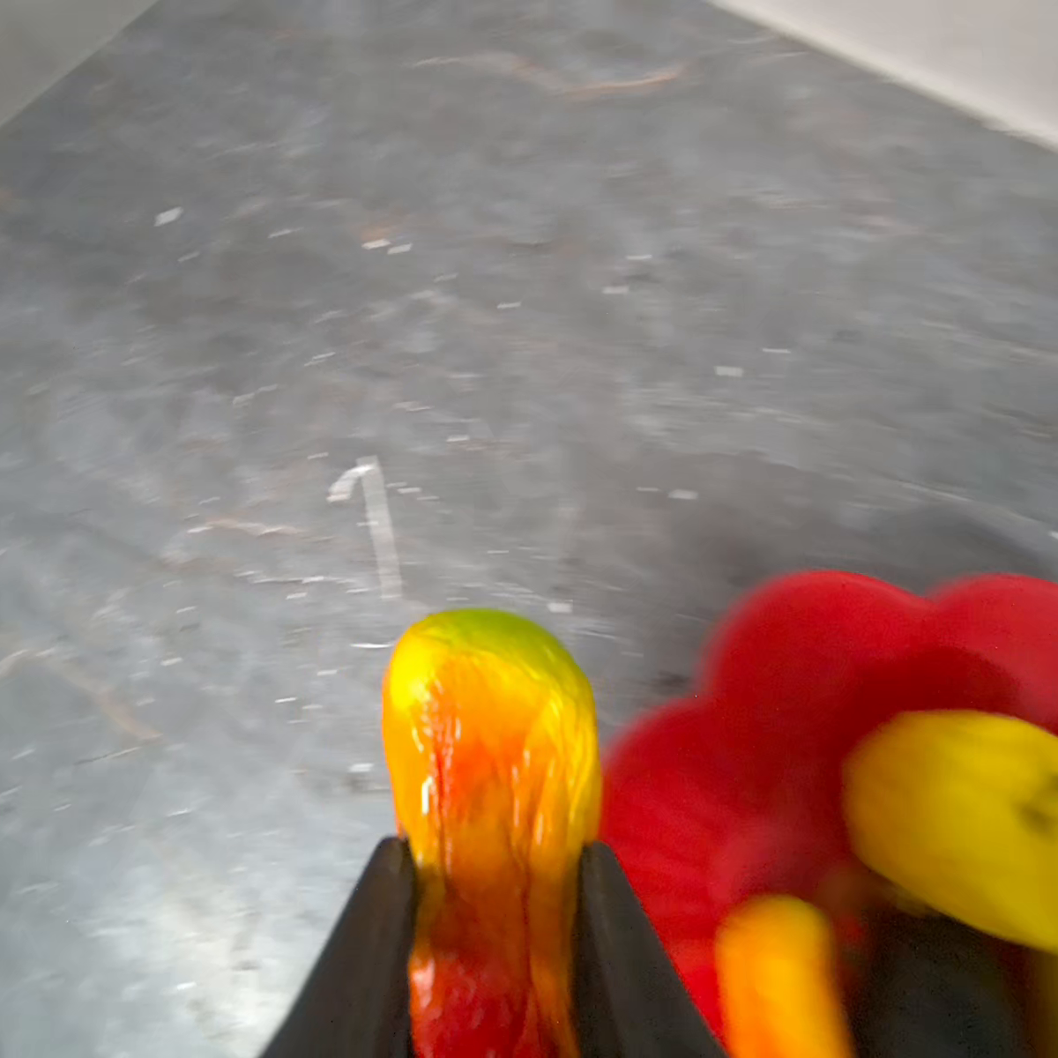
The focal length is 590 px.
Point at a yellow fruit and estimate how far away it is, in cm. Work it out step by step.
Pixel: (991, 817)
Edges: (952, 917), (1039, 728)
Apparent size = sqrt((1039 - 952)^2 + (917 - 728)^2) = 208 px
Actual size: about 6.1 cm
Distance = focal length * actual size / apparent size = 590 * 6.1 / 208 = 17.3 cm
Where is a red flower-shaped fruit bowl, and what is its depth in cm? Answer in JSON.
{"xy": [832, 651], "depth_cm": 21.2}
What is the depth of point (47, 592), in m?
0.281
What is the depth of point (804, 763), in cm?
22.3
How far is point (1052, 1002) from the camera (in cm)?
17.8
